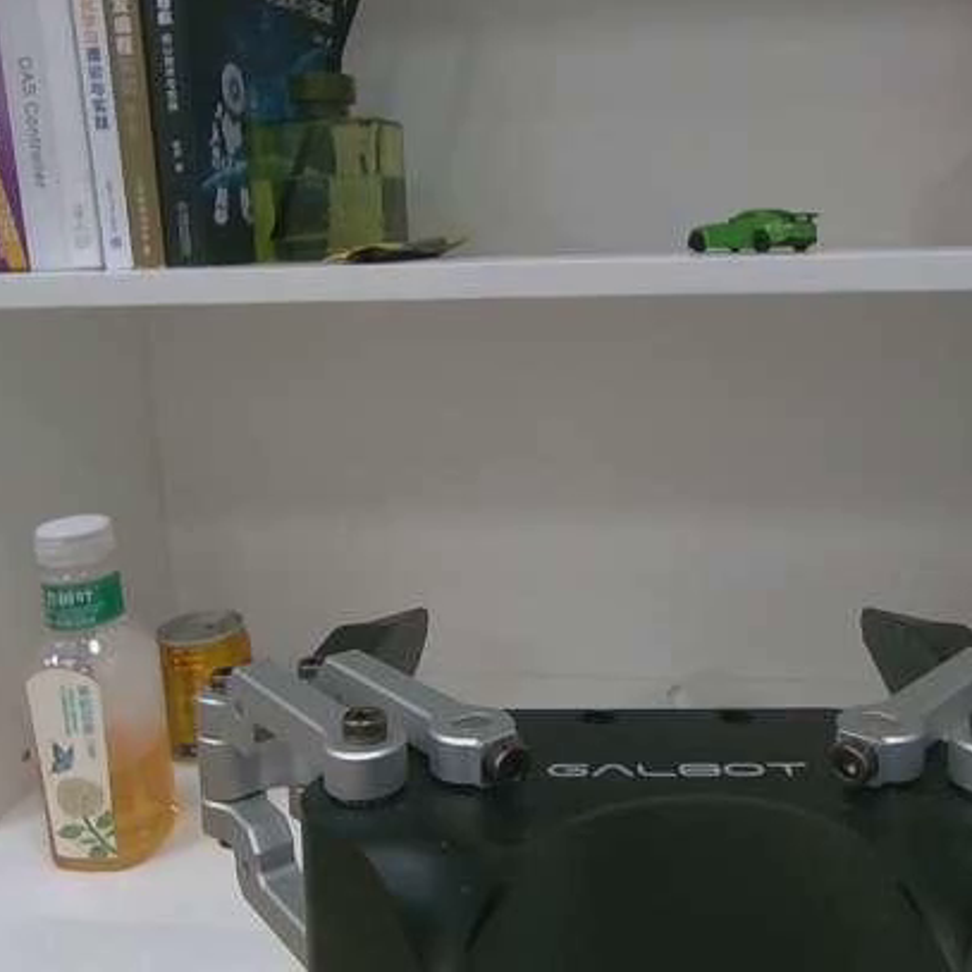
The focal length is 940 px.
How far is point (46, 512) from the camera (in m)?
0.65
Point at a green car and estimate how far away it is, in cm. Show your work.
Pixel: (755, 232)
Opposite edges: (688, 231), (817, 231)
Apparent size = 817 - 688 = 129 px
Actual size ≈ 7.9 cm
Depth = focal length × actual size / apparent size = 940 × 7.9 / 129 = 57.6 cm
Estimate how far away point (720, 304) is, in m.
0.71
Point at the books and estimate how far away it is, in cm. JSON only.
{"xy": [130, 46], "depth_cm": 53.0}
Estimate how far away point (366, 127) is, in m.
0.58
